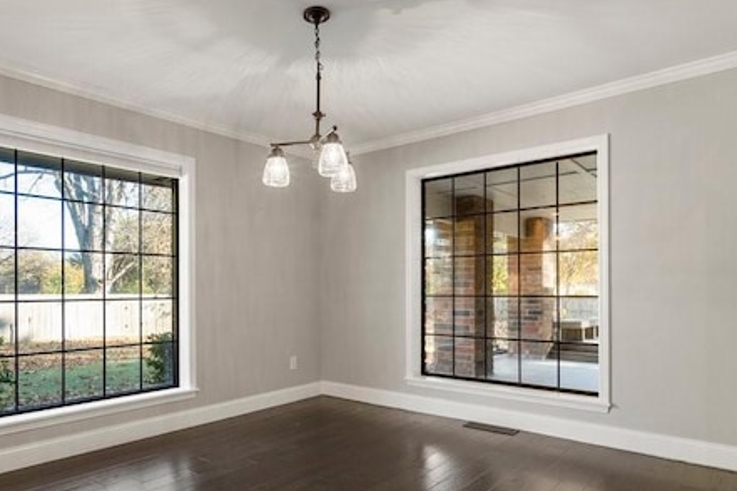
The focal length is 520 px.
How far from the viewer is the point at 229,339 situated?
4.64 meters

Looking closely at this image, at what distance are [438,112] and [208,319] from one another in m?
2.68

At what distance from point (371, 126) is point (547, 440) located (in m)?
3.04

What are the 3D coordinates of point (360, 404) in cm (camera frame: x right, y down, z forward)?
(-10, 161, 515)

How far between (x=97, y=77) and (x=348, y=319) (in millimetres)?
3198

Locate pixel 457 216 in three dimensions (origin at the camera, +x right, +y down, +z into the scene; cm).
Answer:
(84, -27, 523)

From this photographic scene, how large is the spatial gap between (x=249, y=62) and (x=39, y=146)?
161cm

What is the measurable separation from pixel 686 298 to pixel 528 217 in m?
1.62

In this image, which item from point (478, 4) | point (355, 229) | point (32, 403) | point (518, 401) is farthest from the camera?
point (355, 229)

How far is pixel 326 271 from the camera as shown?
18.4ft

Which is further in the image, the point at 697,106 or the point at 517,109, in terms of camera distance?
the point at 517,109

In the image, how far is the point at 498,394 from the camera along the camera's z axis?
176 inches

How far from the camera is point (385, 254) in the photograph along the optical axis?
17.2 feet

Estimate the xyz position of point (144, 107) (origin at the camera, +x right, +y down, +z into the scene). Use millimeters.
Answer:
(-1804, -1099, 4086)

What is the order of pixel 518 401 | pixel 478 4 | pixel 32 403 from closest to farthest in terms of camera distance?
1. pixel 478 4
2. pixel 32 403
3. pixel 518 401

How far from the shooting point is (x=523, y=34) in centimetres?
322

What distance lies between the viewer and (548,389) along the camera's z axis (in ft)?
14.3

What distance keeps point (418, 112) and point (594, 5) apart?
5.78ft

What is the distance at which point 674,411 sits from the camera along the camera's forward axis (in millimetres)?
3716

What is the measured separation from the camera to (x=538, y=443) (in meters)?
3.99

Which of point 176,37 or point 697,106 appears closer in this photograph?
point 176,37

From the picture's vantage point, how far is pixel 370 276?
5.33 meters

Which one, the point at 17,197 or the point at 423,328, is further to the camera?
the point at 423,328
